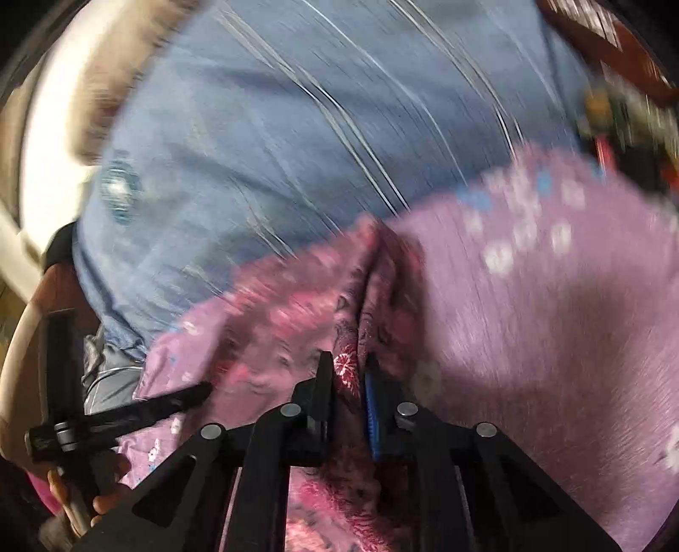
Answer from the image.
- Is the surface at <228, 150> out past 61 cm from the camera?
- no
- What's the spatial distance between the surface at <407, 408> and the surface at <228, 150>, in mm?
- 300 mm
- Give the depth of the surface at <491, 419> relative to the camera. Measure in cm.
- 10 cm
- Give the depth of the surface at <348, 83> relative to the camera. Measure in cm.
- 18 cm
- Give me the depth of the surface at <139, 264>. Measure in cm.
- 40 cm
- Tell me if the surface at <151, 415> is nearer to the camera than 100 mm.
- no
